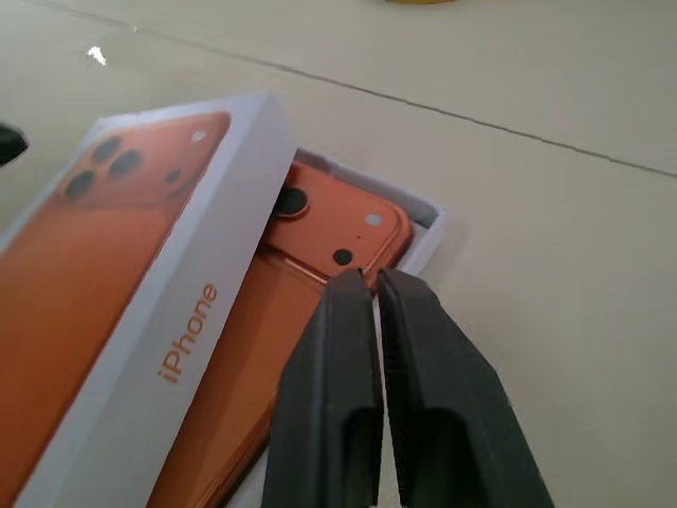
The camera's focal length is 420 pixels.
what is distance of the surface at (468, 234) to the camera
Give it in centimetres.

Roughly 17.6 cm.

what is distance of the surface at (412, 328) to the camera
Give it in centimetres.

Roughly 7.0 cm.

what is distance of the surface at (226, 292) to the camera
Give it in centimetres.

Roughly 13.2 cm.

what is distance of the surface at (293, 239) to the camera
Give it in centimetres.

Roughly 15.5 cm.

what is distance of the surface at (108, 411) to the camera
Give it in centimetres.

Roughly 10.0 cm.

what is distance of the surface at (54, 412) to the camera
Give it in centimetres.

Roughly 10.6 cm.

